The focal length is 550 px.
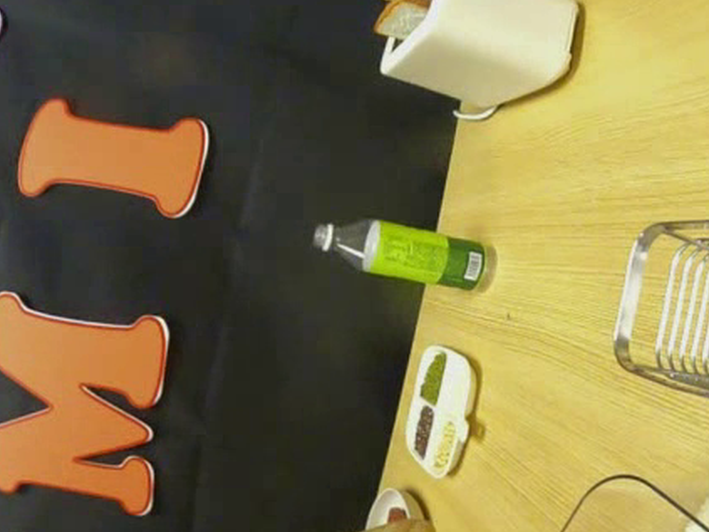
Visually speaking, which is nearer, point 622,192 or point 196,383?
point 622,192

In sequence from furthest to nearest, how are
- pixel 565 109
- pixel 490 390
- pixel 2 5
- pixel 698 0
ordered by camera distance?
pixel 2 5, pixel 490 390, pixel 565 109, pixel 698 0

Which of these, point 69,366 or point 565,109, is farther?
point 69,366

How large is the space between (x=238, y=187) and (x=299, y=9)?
36.3 cm

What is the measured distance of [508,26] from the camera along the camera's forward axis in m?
0.443

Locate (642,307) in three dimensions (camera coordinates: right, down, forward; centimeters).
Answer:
(20.9, 3.0, 34.9)

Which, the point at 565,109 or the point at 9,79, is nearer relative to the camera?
the point at 565,109

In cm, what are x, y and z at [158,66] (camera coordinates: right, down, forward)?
(-31.0, -37.0, 76.6)

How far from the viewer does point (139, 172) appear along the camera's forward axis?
0.769 metres

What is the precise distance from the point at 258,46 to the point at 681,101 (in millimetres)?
665

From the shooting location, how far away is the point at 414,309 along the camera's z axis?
0.860 meters

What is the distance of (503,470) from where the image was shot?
0.494 metres

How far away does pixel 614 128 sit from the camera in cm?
40.8

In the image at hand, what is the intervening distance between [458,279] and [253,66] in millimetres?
514

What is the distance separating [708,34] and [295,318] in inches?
27.29

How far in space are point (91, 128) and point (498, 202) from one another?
620 mm

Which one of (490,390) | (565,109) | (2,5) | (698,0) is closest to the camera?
(698,0)

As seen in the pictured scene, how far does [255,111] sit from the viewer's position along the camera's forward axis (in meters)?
0.800

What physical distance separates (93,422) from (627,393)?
2.494 ft

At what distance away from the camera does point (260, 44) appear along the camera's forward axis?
79.6 centimetres

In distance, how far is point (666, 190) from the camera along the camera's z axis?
1.111ft

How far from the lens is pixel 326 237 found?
22.79 inches

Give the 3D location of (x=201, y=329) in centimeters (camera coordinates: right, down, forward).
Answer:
(-23.3, 10.7, 79.2)
